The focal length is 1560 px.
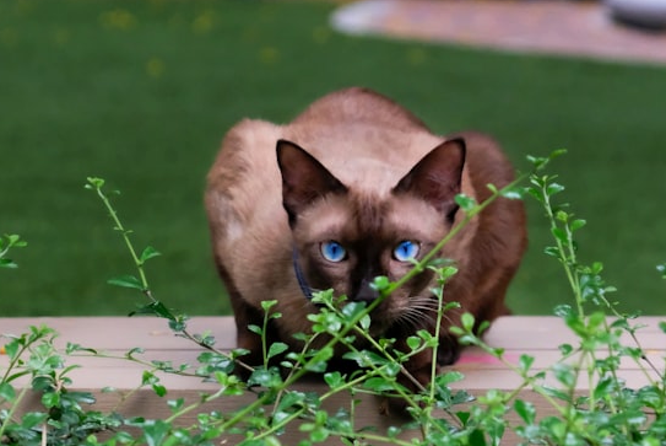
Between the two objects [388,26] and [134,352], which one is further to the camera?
[388,26]

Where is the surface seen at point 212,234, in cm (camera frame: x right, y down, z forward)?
(-27, 3, 354)

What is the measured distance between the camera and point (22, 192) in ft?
23.5

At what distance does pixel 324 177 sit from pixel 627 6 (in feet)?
35.5

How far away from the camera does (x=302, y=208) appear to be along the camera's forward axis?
3.05 metres

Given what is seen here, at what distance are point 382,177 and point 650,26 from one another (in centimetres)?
1038

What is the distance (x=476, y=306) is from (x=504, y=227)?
192 millimetres

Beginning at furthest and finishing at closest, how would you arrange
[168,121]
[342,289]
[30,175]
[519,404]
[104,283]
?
[168,121] > [30,175] > [104,283] > [342,289] > [519,404]

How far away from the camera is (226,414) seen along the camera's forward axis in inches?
112

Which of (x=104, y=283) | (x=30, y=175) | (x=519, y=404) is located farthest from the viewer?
(x=30, y=175)

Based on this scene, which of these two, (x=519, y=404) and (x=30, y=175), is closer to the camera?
(x=519, y=404)

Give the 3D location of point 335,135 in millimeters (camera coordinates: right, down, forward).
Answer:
(6, -194, 3488)

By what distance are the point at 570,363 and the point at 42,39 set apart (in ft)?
32.4

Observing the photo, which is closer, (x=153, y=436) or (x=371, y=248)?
(x=153, y=436)

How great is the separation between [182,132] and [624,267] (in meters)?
3.56

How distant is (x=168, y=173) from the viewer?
7.63 meters

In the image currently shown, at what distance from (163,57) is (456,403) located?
907cm

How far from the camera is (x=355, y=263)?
9.79ft

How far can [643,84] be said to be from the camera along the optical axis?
10281 mm

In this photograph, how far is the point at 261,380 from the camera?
8.03 ft

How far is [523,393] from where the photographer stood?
116 inches

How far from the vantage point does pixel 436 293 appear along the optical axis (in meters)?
2.84

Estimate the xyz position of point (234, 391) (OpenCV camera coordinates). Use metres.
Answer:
(-0.16, 0.27, 2.47)
